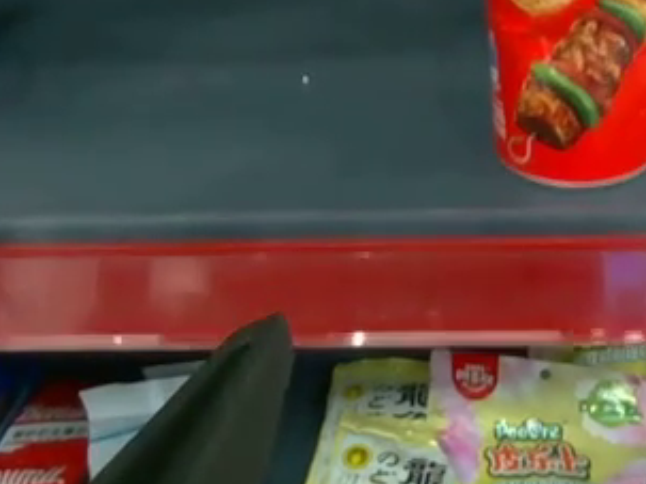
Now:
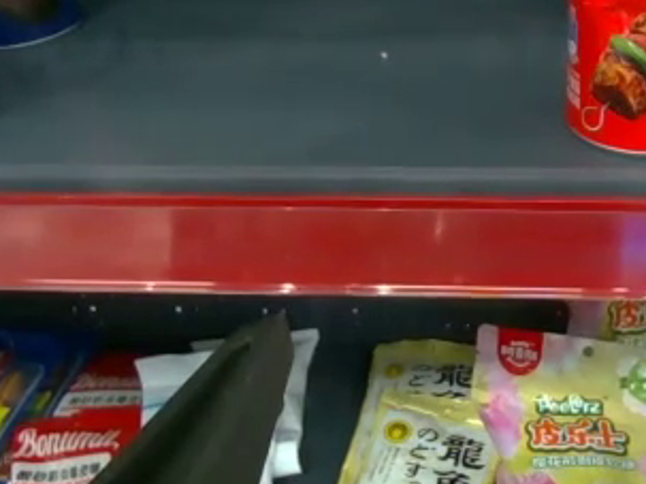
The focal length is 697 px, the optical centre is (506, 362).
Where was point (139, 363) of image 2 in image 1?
[84, 394]
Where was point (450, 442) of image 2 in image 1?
[412, 466]
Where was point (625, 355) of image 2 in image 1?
[583, 377]
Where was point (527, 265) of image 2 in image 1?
[454, 311]
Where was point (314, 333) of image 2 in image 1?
hidden
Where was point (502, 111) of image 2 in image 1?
[427, 141]
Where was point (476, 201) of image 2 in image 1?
[394, 245]
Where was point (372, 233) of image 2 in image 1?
[283, 281]
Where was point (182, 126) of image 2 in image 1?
[79, 166]
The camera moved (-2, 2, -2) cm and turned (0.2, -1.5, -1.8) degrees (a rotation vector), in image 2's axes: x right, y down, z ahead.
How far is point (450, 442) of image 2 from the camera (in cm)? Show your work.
In image 1: (412, 466)
Lens distortion: small
Corrected for the turn = (412, 466) rotated by (-0.2, 1.5, 1.8) degrees = (427, 465)
Disparity in x = 427 − 450 = -23 px
Pixels from centre = 427 − 506 = -79 px
Depth = (focal length × move right − pixels from centre × move ahead) ÷ disparity = (697 × (-2) − (-79) × (-2)) ÷ (-23) = (-1394 − 158) ÷ (-23) = -1552 ÷ (-23) = 67.5 cm
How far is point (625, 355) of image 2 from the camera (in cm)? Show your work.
In image 1: (583, 377)
Lens distortion: small
Corrected for the turn = (583, 377) rotated by (-0.2, 1.5, 1.8) degrees = (601, 382)
Disparity in y = 382 − 355 = 27 px
Pixels from centre = 382 − 362 = 20 px
Depth = (focal length × move down − pixels from centre × move ahead) ÷ disparity = (697 × 2 − 20 × (-2)) ÷ 27 = (1394 − (-40)) ÷ 27 = 1434 ÷ 27 = 53.1 cm
